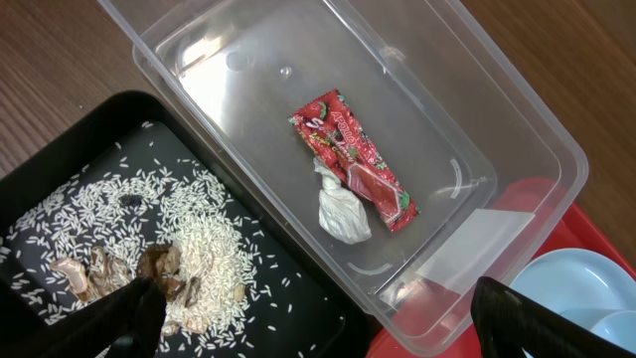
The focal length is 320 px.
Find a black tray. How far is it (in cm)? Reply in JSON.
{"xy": [325, 322], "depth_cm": 27.7}
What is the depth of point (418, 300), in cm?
24.5
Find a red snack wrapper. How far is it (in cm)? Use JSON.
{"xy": [325, 122], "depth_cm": 28.0}
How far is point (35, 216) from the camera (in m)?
0.248
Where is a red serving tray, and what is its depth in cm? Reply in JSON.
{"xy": [574, 234], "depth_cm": 33.0}
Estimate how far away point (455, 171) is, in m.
0.316
